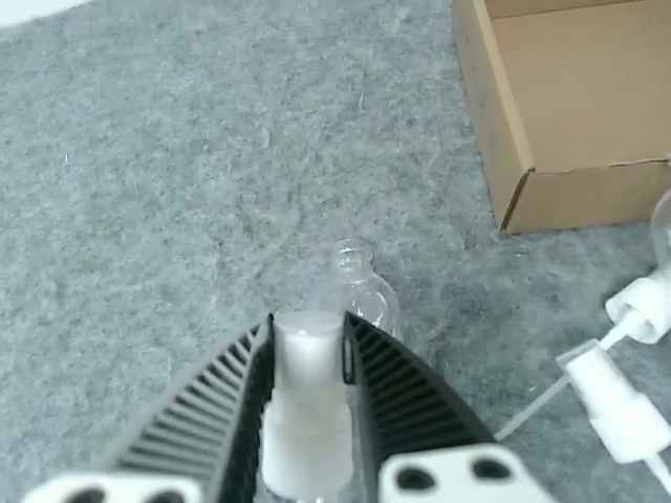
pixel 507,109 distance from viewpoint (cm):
22.6
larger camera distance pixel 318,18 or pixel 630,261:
pixel 318,18
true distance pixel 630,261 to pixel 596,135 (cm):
8.7
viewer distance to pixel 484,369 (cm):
22.1
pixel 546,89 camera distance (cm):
29.9
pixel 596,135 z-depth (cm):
27.8
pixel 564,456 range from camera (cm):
20.0
